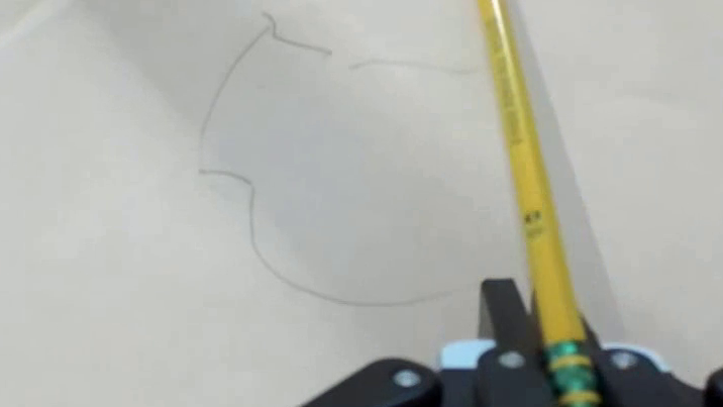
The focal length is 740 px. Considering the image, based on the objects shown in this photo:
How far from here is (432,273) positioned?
0.197 meters

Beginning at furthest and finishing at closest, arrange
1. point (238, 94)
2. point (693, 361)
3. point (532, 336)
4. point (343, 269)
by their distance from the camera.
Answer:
1. point (238, 94)
2. point (343, 269)
3. point (693, 361)
4. point (532, 336)

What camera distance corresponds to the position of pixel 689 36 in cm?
20.2

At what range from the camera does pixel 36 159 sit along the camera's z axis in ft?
0.757

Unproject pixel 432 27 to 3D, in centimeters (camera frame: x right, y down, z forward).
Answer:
(2.1, -5.1, 21.8)

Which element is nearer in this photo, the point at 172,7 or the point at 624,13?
the point at 624,13

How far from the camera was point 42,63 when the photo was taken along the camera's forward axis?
24.1 centimetres

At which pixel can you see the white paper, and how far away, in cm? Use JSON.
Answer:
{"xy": [37, 291], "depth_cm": 21.8}

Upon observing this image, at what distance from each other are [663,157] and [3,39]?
0.205m

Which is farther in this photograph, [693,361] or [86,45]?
[86,45]

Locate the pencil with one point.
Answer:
[524,161]

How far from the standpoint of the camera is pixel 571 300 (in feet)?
0.485

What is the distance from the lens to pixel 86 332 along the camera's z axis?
211 mm

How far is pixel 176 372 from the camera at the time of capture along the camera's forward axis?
0.202 metres

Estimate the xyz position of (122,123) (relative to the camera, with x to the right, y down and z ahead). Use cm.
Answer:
(-7.2, -2.4, 22.9)

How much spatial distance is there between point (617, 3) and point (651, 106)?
0.106 feet

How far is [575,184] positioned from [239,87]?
0.101 m

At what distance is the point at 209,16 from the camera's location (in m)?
0.234
